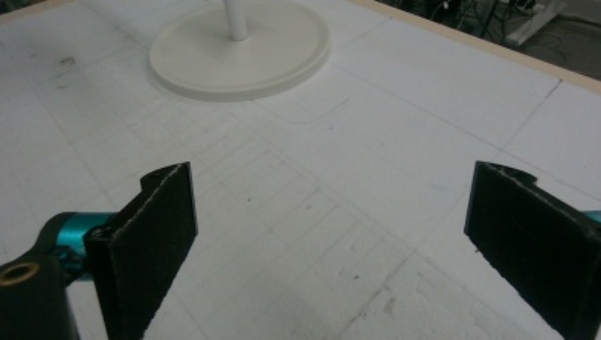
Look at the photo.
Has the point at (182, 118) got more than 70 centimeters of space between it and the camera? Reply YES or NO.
NO.
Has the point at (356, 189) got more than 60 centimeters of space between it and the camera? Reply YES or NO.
NO.
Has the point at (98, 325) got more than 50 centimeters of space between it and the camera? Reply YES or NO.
NO.
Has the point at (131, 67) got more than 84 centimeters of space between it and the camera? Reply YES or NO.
NO.
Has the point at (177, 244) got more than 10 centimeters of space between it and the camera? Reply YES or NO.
NO.
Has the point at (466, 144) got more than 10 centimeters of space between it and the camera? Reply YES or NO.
YES.
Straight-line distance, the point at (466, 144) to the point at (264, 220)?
The distance of the point at (466, 144) from the point at (264, 220) is about 17.4 centimeters.
